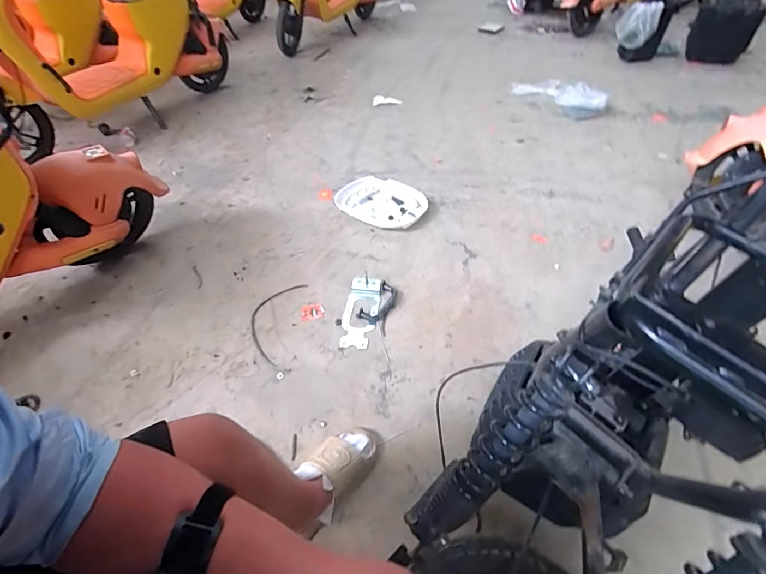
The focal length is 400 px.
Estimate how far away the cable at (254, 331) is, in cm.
121.3
